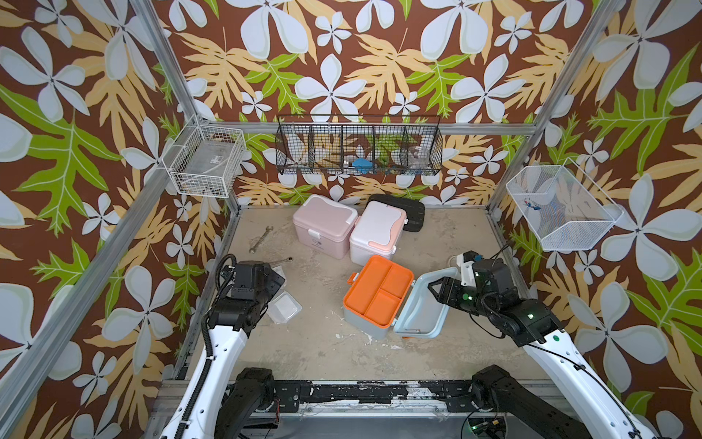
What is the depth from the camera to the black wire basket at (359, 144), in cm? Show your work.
Edges: (359, 115), (359, 174)
Real size: about 21.1 cm
Size in the image = 174 - 115 = 59 px
Focal length: about 270 px
Distance from the camera = focal length * real size / size in the image = 270 * 21.1 / 59 = 96.6 cm
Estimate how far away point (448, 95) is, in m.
0.877
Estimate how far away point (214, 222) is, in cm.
110.2
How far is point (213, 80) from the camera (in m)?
0.847
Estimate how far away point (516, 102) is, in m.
0.900
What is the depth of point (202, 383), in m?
0.432
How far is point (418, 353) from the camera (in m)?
0.837
